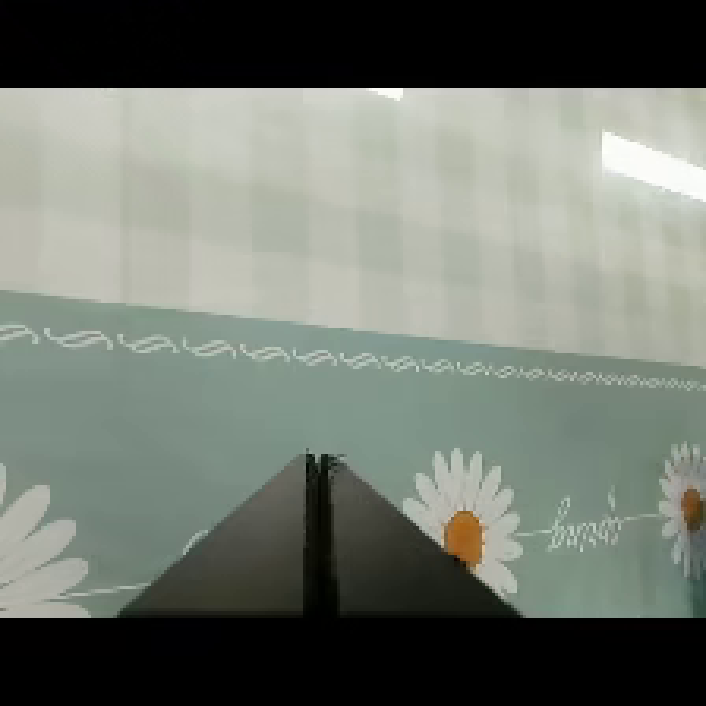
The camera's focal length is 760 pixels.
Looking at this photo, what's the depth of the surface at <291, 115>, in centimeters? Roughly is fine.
The depth is 45 centimeters.
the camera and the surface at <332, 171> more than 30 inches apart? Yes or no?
no
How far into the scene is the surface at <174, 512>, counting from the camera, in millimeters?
It's about 374 millimeters away.
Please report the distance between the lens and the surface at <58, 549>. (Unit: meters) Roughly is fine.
Roughly 0.33 meters from the viewpoint.
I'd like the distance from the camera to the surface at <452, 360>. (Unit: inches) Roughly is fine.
Roughly 20 inches from the viewpoint.
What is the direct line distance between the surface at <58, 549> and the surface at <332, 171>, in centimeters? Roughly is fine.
Best guess: 27 centimeters.
